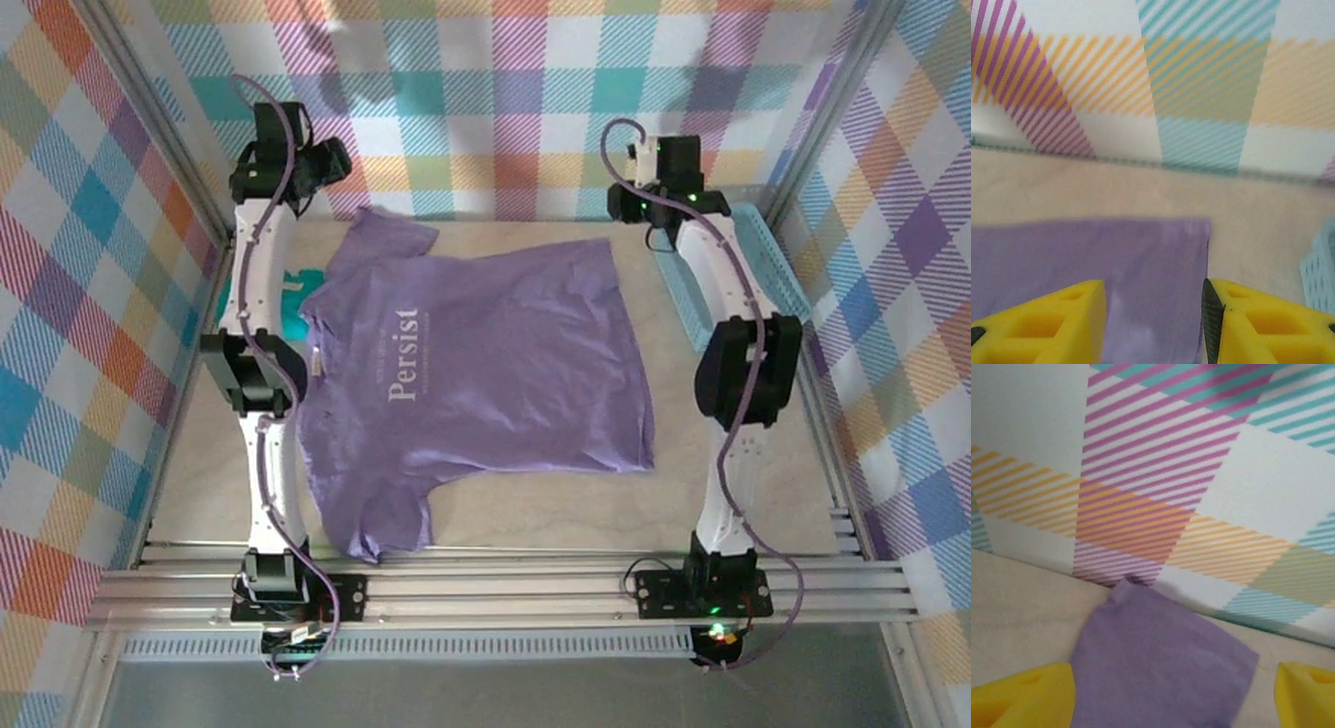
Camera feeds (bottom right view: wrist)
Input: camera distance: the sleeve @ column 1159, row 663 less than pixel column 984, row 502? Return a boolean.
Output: False
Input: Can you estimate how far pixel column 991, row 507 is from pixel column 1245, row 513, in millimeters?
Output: 215mm
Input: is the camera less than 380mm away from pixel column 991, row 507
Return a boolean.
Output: True
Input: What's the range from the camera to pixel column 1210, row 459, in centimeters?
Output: 21.1cm
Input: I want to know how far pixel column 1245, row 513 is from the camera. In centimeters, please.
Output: 24.6cm
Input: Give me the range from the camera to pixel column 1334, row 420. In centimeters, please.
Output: 17.2cm
